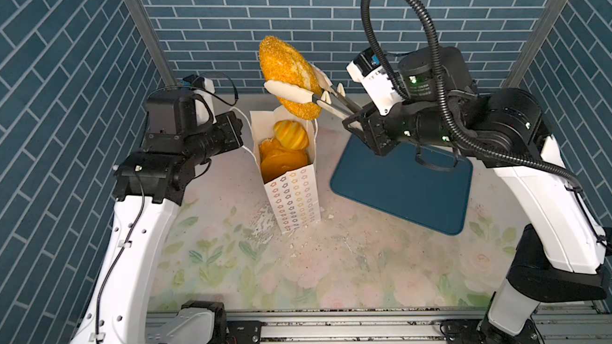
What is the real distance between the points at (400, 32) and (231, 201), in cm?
72.6
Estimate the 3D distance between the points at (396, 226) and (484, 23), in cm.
67.2
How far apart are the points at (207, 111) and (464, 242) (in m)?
0.733
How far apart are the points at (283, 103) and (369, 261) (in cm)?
48.5
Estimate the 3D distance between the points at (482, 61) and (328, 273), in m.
0.860
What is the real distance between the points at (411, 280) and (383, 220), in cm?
16.6
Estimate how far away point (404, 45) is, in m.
1.114
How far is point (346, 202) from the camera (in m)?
0.977
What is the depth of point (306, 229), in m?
0.920
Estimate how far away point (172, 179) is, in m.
0.456
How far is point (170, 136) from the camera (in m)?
0.495
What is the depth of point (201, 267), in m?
0.860
